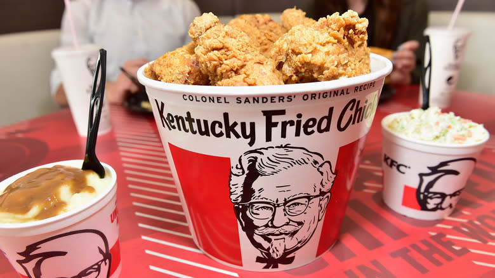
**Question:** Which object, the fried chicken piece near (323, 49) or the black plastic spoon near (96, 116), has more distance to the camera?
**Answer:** The black plastic spoon

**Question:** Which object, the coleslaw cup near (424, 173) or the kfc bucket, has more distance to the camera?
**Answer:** The coleslaw cup

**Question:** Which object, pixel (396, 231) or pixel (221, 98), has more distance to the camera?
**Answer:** Pixel (396, 231)

